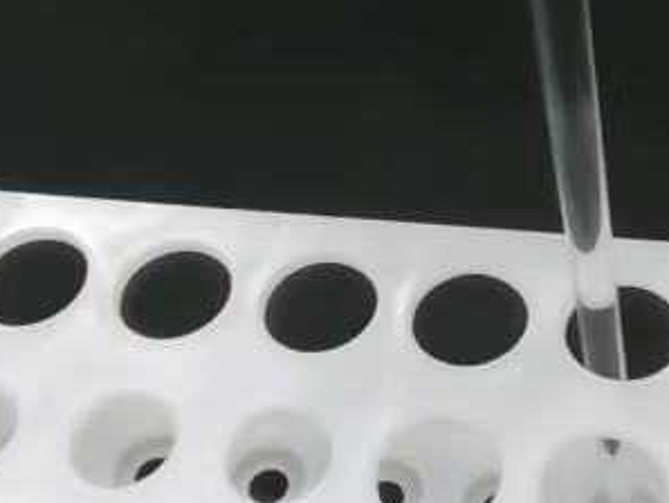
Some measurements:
**does pixel (3, 68) sit further than 0.2 m away from the lens
(a) Yes
(b) No**
(a)

**does pixel (495, 317) sit further than 0.2 m away from the lens
(a) No
(b) Yes**
(b)

**does pixel (658, 344) sit further than 0.35 m away from the lens
(a) Yes
(b) No**
(b)

**does pixel (533, 160) sit further than 0.2 m away from the lens
(a) No
(b) Yes**
(b)

**does pixel (113, 52) sit further than 0.8 m away from the lens
(a) No
(b) Yes**
(a)

**does pixel (418, 400) sit further than 0.4 m away from the lens
(a) No
(b) Yes**
(a)

